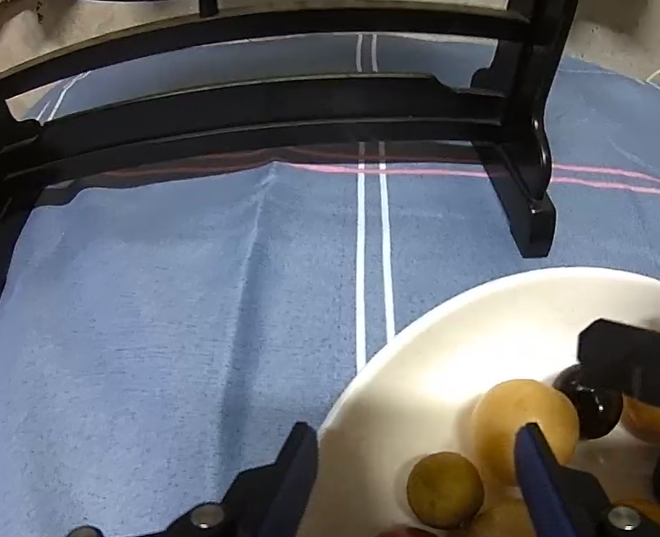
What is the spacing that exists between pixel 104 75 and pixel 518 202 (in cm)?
40.6

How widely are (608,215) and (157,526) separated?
0.289 metres

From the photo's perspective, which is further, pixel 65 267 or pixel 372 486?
pixel 65 267

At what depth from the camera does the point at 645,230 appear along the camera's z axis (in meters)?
0.223

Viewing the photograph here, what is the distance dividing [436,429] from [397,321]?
0.060 metres

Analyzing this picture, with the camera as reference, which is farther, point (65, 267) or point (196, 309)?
point (65, 267)

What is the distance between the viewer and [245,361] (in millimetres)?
184

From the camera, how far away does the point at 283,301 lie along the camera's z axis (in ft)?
0.676

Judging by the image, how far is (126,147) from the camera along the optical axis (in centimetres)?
24.7

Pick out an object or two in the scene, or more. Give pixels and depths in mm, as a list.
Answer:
- black stand (241,117): 243 mm
- yellow-green fruit (444,489): 120 mm
- matt woven blue tablecloth (183,321): 199 mm

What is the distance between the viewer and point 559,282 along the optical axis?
0.168 metres

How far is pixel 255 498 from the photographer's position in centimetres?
8.2

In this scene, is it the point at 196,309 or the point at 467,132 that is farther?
the point at 467,132

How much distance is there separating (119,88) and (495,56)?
31.8 centimetres

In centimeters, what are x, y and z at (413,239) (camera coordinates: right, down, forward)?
(4.4, -1.6, 23.5)

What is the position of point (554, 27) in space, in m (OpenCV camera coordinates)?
(0.107, -0.128, 0.184)

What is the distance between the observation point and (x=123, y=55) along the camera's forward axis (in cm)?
20.2

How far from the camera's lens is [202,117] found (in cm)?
24.1
